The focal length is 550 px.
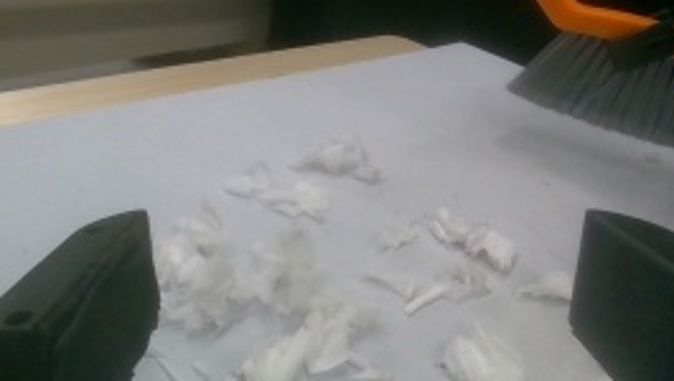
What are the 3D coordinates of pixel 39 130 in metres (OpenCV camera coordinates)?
(-0.194, -0.039, 0.352)

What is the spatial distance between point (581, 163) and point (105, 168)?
345mm

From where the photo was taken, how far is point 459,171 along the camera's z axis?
39.3cm

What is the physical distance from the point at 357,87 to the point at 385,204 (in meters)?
0.190

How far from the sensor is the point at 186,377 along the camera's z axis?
21.1 cm

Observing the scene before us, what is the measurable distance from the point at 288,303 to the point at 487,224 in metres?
0.145

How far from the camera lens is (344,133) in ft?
1.363

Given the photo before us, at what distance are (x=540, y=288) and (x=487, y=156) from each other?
0.491ft

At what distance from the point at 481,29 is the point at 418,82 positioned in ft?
2.193

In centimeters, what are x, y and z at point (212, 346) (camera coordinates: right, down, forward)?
(-5.2, 6.5, 22.6)

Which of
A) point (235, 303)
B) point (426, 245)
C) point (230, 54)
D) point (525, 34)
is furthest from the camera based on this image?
point (230, 54)

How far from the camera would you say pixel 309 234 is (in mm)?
303

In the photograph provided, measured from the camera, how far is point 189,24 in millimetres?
1644

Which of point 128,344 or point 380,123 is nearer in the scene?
point 128,344

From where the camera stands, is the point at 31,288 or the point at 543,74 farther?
the point at 543,74

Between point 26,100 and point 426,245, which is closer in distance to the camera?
point 426,245

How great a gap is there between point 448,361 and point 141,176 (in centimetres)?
20.4

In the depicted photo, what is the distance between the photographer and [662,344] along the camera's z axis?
0.255 ft

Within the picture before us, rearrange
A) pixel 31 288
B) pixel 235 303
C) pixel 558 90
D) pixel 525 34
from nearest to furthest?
1. pixel 31 288
2. pixel 235 303
3. pixel 558 90
4. pixel 525 34

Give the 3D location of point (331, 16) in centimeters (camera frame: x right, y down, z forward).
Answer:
(-1.6, -48.2, 154.4)

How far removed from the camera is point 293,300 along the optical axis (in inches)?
10.05

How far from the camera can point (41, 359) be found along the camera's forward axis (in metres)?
0.061

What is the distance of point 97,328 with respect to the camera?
0.236 feet
